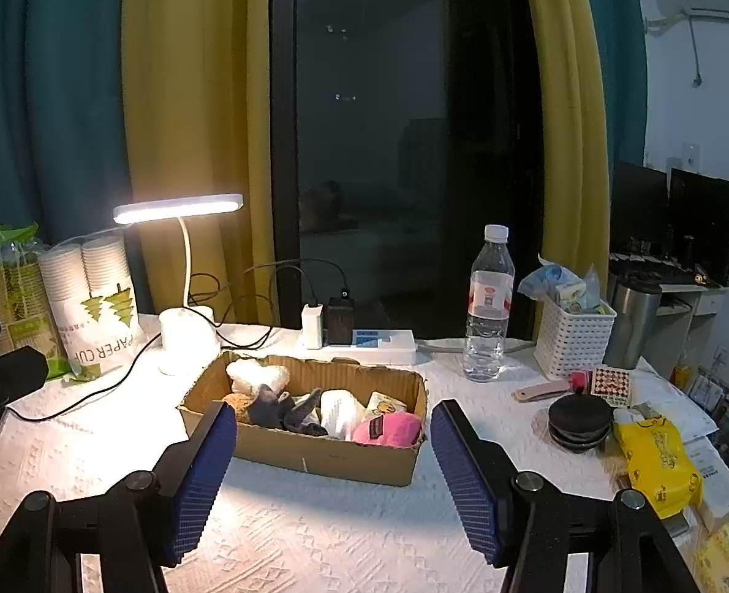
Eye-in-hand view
Input: Which is farther from the spot the photo was taken from, point [321, 569] or point [382, 341]?
Output: point [382, 341]
Input: how far away is point [91, 403] from the camera in this shot
Measure in metres. Roughly is fine.
Output: 0.43
Input: is point [132, 344] nearer to camera compared to point [581, 470]
Output: No.
Input: Please tell me the depth of point [145, 265] as seen from the camera. Measure in metres. Roughly is fine.
Output: 0.69
